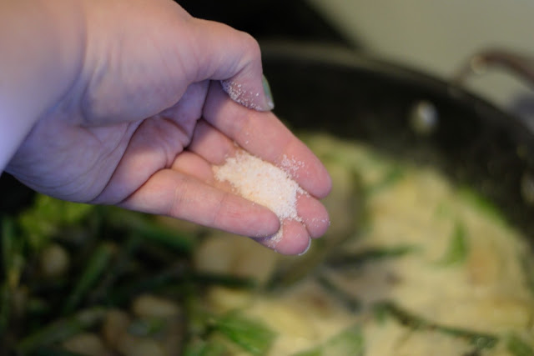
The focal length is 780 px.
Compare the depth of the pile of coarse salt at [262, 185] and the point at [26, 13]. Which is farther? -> The pile of coarse salt at [262, 185].
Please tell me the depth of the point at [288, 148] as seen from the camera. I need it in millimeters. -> 326 mm.
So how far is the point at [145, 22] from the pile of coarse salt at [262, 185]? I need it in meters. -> 0.084 m.
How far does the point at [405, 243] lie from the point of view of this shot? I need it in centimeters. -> 43.0 cm.
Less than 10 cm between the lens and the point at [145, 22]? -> No.
